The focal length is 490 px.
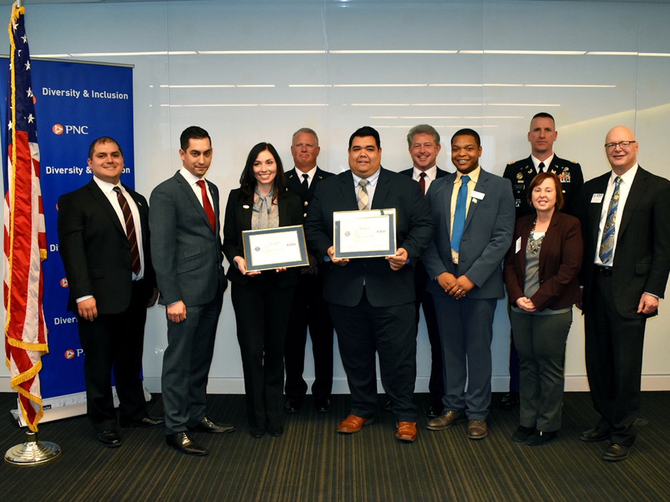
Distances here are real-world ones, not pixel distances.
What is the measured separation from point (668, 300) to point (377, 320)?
2.76m

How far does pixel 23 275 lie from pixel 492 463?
9.62ft

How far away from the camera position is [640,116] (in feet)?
13.2

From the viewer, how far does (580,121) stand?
402 centimetres

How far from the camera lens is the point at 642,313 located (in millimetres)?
2817

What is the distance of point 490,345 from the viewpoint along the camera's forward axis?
3175 mm

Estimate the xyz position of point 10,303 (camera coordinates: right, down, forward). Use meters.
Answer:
(-1.90, 0.31, 2.90)

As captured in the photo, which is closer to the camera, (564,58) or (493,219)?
(493,219)

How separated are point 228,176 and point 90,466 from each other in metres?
2.29

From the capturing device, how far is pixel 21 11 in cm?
287

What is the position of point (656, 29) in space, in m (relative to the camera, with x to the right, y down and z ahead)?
(2.62, -1.81, 3.99)

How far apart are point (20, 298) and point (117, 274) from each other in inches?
22.0

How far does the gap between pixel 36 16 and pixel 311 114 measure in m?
2.34

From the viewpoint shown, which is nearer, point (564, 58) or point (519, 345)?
point (519, 345)

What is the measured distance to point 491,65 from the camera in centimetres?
400

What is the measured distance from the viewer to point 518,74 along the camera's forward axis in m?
4.01

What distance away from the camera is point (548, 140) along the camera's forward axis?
3.53 metres

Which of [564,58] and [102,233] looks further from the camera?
[564,58]

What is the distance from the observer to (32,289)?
2.95 m

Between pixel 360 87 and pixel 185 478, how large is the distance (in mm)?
3079

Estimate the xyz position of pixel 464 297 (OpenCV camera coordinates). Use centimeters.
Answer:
(82, 29, 311)
